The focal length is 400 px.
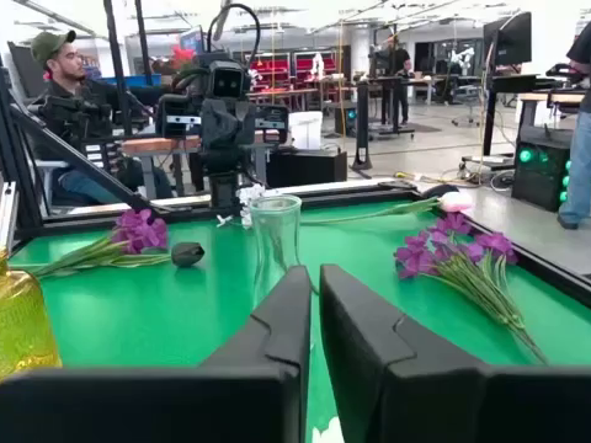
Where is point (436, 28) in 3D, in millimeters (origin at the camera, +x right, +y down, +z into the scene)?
(1821, -2504, 5262)

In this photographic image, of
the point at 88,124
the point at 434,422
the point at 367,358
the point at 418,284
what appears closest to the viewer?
the point at 434,422

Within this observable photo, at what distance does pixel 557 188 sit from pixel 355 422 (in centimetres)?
389.8

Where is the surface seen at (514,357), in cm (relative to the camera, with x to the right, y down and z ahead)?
(19.4, 12.1, 36.7)

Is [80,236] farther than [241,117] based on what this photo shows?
Yes

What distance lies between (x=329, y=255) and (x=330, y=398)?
26.6 centimetres

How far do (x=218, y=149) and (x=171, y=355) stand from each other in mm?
409

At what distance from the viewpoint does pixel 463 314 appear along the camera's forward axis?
42.9 cm

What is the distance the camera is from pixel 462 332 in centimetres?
40.1

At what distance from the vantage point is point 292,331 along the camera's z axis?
69 millimetres

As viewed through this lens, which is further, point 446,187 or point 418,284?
point 446,187

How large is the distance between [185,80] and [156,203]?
337mm

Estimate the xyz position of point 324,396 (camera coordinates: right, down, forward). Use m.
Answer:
(0.023, 0.142, 0.325)

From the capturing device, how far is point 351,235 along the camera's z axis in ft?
2.089

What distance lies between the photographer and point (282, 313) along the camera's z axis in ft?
0.249

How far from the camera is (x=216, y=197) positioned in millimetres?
744

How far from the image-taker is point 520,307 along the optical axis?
44.1 cm

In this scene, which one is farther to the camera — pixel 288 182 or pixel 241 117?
pixel 288 182

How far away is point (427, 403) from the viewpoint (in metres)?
0.048

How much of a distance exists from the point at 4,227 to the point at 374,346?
74.1 cm

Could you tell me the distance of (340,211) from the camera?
2.564ft

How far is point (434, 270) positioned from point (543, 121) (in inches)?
154.76

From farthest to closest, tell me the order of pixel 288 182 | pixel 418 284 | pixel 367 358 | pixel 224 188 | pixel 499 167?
pixel 499 167
pixel 288 182
pixel 224 188
pixel 418 284
pixel 367 358
